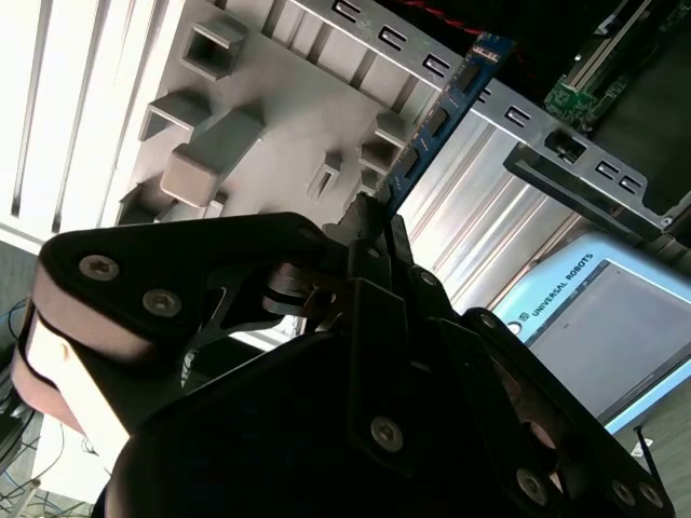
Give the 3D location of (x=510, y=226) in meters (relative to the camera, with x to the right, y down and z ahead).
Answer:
(0.158, -0.028, 0.407)

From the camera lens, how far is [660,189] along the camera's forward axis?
26.0cm

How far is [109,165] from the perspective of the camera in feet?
1.291

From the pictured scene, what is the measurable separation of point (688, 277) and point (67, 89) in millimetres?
596

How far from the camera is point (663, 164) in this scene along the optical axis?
0.270 m

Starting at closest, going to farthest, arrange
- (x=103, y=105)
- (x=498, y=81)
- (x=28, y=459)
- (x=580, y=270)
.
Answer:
(x=498, y=81) < (x=103, y=105) < (x=580, y=270) < (x=28, y=459)

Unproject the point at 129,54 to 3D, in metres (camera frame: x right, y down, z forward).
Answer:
(-0.174, -0.163, 0.343)

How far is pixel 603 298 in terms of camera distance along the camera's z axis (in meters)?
0.414

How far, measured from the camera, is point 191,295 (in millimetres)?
84

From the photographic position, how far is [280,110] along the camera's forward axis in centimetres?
35.6

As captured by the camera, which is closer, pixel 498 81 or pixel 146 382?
pixel 146 382

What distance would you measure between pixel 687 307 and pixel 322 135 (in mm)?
394

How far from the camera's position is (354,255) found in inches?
4.72

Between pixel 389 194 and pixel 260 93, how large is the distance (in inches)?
9.30

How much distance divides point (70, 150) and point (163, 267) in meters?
0.382

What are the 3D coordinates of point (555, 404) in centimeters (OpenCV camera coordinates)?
(4.9, 3.4, 9.8)

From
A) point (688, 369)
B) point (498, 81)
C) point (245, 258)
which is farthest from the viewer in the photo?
point (688, 369)

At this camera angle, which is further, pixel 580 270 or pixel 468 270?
pixel 468 270

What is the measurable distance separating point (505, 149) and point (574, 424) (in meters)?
0.317

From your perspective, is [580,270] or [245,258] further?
[580,270]

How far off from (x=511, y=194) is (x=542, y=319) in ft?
0.431

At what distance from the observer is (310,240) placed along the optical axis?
11.9 cm

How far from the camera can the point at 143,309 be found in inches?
3.02
